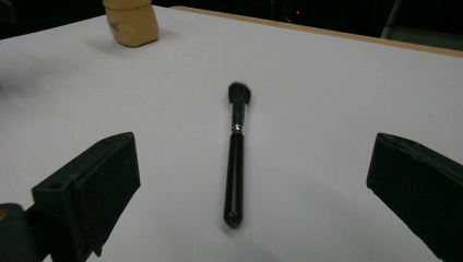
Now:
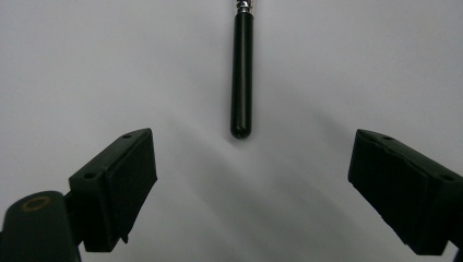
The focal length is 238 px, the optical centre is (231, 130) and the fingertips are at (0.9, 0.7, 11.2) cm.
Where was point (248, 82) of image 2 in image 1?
[239, 177]
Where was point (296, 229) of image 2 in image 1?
out of view
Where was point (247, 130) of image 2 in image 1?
[238, 217]
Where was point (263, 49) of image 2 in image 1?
[253, 159]
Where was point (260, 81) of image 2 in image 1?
[251, 180]
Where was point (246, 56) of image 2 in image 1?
[237, 159]
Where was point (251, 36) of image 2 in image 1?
[243, 148]
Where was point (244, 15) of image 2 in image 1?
[236, 135]
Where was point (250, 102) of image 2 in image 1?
[241, 192]
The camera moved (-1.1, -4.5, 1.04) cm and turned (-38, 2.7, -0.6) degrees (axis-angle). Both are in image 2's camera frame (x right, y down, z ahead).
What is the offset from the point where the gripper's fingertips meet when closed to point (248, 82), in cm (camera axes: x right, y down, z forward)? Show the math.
In image 1: (239, 177)
Lens distortion: small
Without the rotation = (239, 177) rotated by (38, -2.7, 0.6) degrees = (228, 10)
Parallax in y = 10 - 82 = -72 px
Pixels from centre = 10 - 130 = -120 px
Depth = (focal length × move down - pixels from centre × move ahead) / parallax = (238 × (-4.5) - (-120) × 1.04) / (-72) = (-1071 - (-124.8)) / (-72) = -946.2 / (-72) = 13.1 cm
Right of the camera = (x - centre x) × depth / focal length = (248 - 231) × 13.1 / 238 = 0.9 cm
Down from the camera = (y - centre y) × depth / focal length = (82 - 130) × 13.1 / 238 = -2.6 cm
Offset = (right, down, depth) - fingertips = (0.9, -2.6, 13.1) - (0.9, 0.7, 11.2) = (0.0, -3.3, 1.9) cm
Would the fingertips close on that exact spot? no
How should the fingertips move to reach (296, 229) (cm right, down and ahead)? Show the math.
In image 1: out of view, so can't triangulate
Depth ≈ 12.4 cm
Right of the camera = (x - centre x) × depth / focal length = (296 - 231) × 12.4 / 238 = 3.4 cm
Down from the camera = (y - centre y) × depth / focal length = (229 - 130) × 12.4 / 238 = 5.2 cm
Offset = (right, down, depth) - fingertips = (3.4, 5.2, 12.4) - (0.9, 0.7, 11.2) = (2.5, 4.5, 1.2) cm
Would the fingertips close on that exact spot? no
